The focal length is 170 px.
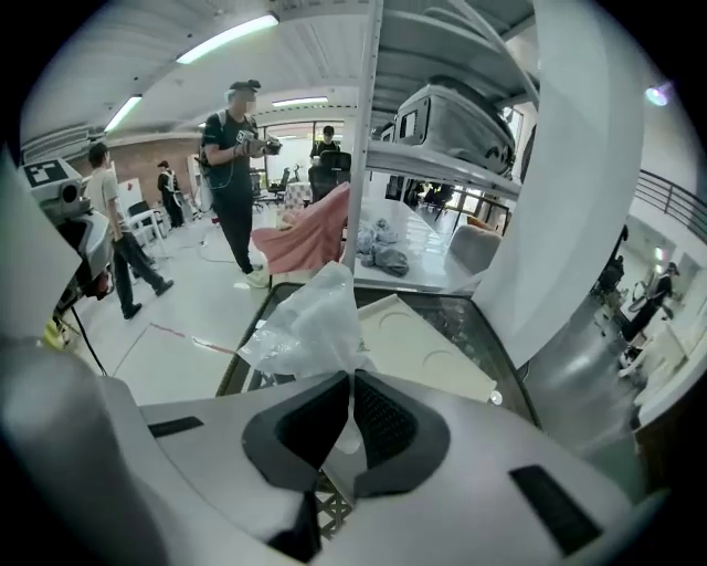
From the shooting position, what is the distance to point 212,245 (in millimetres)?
1992

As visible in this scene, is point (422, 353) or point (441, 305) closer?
point (422, 353)

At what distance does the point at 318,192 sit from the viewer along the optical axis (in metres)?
1.52

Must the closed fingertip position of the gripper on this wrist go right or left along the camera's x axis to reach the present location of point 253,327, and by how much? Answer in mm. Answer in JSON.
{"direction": "left", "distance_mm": 222}

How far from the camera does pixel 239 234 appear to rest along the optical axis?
120.4cm

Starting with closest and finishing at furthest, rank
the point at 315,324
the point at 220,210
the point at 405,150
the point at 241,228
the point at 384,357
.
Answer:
1. the point at 315,324
2. the point at 384,357
3. the point at 405,150
4. the point at 220,210
5. the point at 241,228

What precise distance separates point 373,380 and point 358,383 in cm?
1.1

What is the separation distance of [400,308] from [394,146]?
1.262 feet

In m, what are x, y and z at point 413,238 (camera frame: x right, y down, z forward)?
(0.371, -0.297, 0.989)

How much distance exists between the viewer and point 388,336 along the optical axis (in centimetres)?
27.3

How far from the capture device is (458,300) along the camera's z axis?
0.50 meters

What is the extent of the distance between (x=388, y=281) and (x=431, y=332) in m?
0.34

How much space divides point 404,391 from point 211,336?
4.756ft

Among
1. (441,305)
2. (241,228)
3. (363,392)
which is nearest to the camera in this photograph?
(363,392)

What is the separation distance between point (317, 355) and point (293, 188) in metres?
2.60

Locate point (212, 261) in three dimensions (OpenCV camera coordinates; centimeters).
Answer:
(-176.2, -30.1, 169.2)

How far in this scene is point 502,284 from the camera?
0.38m

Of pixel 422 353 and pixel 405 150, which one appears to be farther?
pixel 405 150

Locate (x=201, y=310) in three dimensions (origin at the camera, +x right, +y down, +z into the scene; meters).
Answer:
(-1.328, 0.213, 1.139)

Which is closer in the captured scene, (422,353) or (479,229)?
(422,353)

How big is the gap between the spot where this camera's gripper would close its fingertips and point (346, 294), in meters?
0.05

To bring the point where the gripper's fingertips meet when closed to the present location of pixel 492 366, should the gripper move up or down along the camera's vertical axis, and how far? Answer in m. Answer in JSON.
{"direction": "down", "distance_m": 0.142}

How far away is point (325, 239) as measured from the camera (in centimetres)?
107.5

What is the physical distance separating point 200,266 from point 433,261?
2.40m

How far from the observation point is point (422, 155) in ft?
1.11

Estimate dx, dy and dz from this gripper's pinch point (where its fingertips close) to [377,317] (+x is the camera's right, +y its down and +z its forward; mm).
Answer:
(49, 7, 196)

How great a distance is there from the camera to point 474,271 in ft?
2.25
